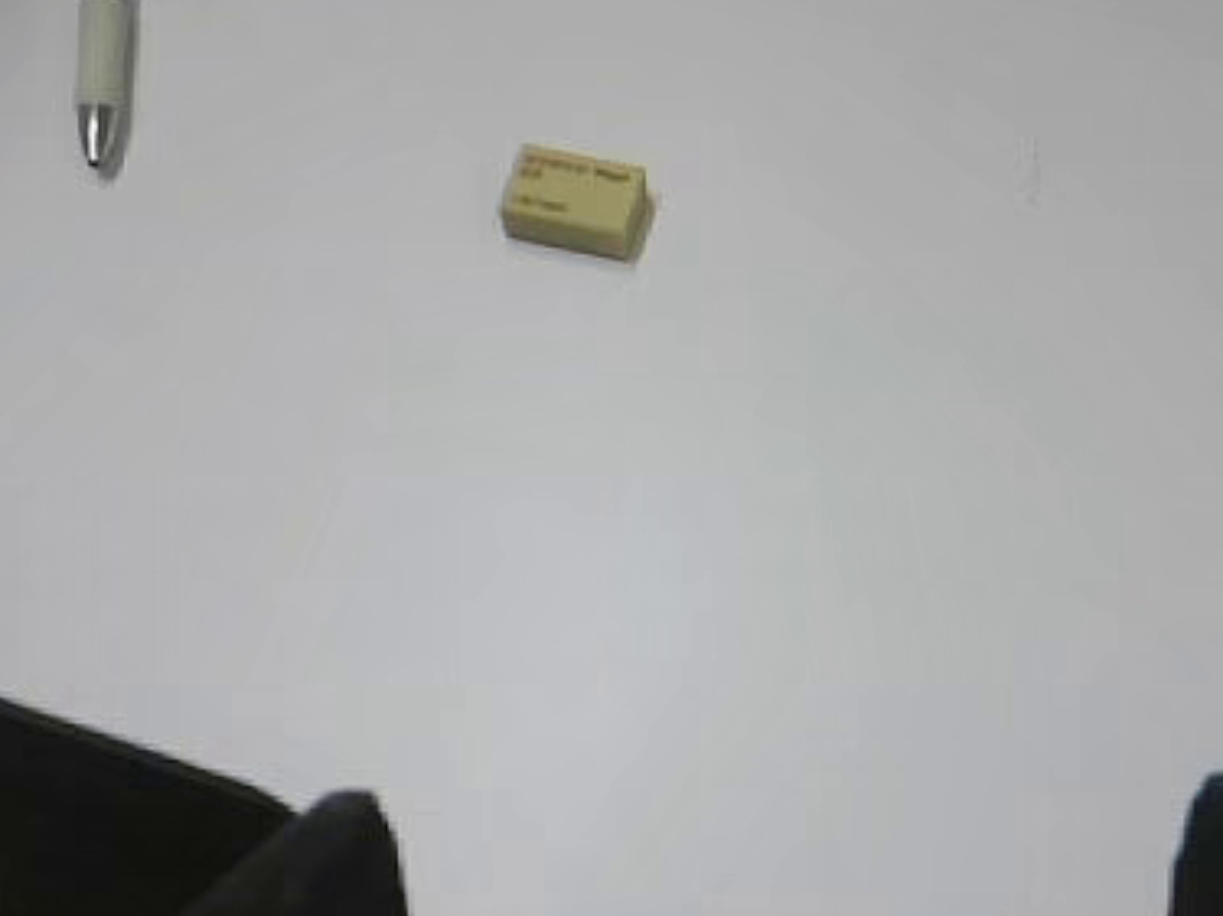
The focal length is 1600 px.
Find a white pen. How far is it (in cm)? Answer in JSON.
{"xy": [99, 53], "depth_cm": 40.4}
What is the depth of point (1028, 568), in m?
0.351
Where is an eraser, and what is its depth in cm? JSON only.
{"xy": [569, 200], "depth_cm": 38.1}
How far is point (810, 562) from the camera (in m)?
0.352
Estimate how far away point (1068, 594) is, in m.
0.348
